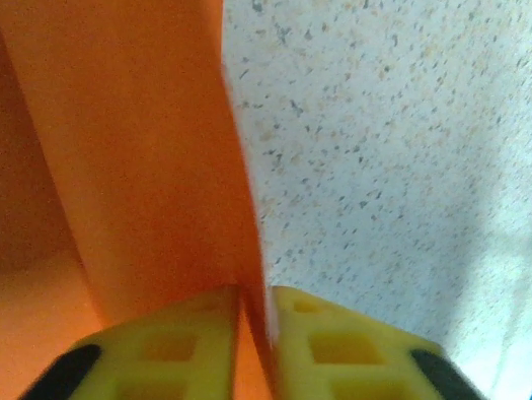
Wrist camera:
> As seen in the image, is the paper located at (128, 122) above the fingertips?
Yes.
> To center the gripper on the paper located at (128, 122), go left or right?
From the hand's current position, the paper is to the left.
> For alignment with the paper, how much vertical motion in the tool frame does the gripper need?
The vertical component of the paper's offset from the gripper axis, in the wrist image, is 3.8 centimetres up.
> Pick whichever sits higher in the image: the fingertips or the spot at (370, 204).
The spot at (370, 204) is higher in the image.
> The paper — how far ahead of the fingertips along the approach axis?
Along the tool axis, the paper sits beyond the tool tip by 2.1 centimetres.
